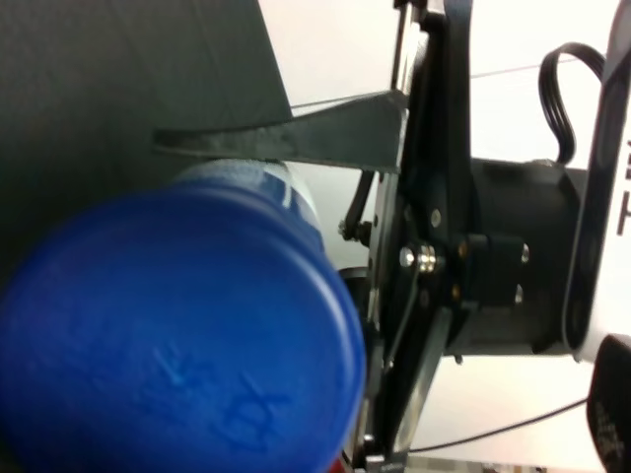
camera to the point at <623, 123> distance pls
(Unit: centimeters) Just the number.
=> 16.3
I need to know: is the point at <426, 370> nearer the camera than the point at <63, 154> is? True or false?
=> true
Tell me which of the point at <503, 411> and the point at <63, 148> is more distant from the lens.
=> point at <503, 411>
